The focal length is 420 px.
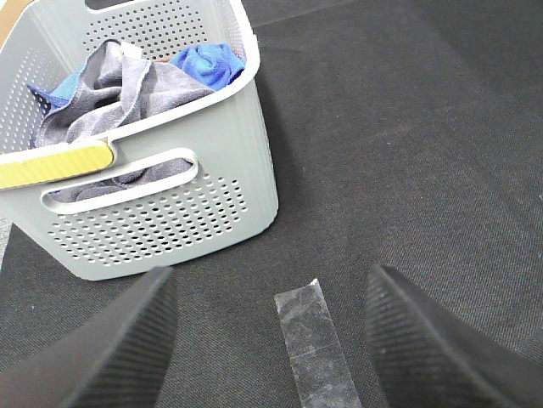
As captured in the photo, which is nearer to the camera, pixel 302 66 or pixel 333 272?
pixel 333 272

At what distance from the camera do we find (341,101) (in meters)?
0.57

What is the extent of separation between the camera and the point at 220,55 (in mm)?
528

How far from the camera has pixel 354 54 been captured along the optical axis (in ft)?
2.08

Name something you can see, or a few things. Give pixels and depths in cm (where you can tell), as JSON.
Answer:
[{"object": "grey perforated plastic basket", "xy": [170, 224], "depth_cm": 39.0}, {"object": "black felt counter", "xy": [407, 127], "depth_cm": 51.5}, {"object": "large grey-lavender microfibre towel", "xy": [114, 89]}, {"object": "small bright blue cloth", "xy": [208, 64], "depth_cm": 51.1}]

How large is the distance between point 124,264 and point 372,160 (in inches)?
11.68

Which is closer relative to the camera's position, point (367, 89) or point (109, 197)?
point (109, 197)

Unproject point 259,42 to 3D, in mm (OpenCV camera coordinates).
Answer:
(-18, -240, 703)

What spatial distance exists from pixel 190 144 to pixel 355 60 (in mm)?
384

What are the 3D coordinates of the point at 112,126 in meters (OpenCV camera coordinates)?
(-0.154, -0.058, 0.411)

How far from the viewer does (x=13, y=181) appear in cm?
30.5

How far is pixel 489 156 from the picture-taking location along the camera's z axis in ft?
1.52

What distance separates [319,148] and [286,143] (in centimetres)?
4.4

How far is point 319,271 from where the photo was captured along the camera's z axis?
0.41m

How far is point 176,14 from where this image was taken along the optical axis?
597 mm

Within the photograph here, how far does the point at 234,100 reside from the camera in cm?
31.4

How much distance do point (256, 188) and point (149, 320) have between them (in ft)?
0.99

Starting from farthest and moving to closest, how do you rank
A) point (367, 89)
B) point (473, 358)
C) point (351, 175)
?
1. point (367, 89)
2. point (351, 175)
3. point (473, 358)
